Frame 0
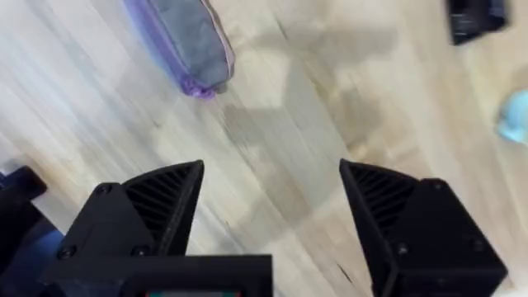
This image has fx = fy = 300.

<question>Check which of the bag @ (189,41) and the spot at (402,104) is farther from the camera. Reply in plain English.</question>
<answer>For the bag @ (189,41) versus the spot at (402,104), the deeper object is the spot at (402,104).</answer>
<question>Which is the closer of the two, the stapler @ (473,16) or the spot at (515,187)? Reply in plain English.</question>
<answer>Of the stapler @ (473,16) and the spot at (515,187), the lower depth value goes to the stapler @ (473,16).</answer>
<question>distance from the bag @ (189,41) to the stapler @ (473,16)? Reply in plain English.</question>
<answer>The actual distance between the bag @ (189,41) and the stapler @ (473,16) is close to 30.7 cm.</answer>
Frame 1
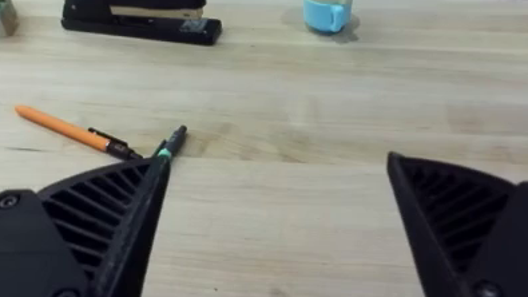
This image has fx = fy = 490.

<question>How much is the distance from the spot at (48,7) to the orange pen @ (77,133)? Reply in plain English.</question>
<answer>distance from the spot at (48,7) to the orange pen @ (77,133) is roughly 27.0 cm</answer>
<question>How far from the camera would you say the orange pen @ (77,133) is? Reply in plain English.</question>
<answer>The orange pen @ (77,133) lies at roughly 42.0 cm from the camera.</answer>
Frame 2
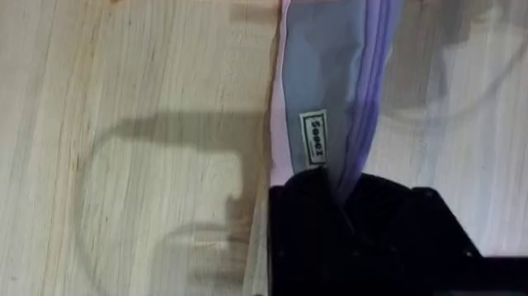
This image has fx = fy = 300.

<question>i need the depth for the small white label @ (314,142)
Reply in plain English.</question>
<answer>The distance from the camera to the small white label @ (314,142) is 18.5 cm.</answer>
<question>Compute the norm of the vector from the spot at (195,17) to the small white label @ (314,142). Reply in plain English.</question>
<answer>As the crow flies, the spot at (195,17) to the small white label @ (314,142) is 15.2 cm.</answer>
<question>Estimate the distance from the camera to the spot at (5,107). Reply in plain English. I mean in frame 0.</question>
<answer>The estimated depth of the spot at (5,107) from the camera is 40.8 cm.</answer>
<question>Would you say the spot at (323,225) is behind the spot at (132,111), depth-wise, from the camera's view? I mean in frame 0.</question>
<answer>Yes</answer>
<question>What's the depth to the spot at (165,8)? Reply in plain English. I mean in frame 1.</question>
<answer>Seen from the camera, the spot at (165,8) lies at a depth of 52.1 cm.</answer>
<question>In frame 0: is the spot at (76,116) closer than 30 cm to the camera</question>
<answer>No</answer>
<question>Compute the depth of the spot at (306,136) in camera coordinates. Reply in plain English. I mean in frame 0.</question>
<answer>The spot at (306,136) is at a depth of 42.4 cm.</answer>
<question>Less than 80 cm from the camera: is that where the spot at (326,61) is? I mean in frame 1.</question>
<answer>Yes</answer>
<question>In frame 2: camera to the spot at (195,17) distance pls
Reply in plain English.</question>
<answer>The estimated depth of the spot at (195,17) from the camera is 25.0 cm.</answer>
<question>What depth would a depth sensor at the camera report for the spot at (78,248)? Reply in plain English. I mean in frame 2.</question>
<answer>The spot at (78,248) is at a depth of 24.0 cm.</answer>
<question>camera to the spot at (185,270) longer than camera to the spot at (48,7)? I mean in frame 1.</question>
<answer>No</answer>
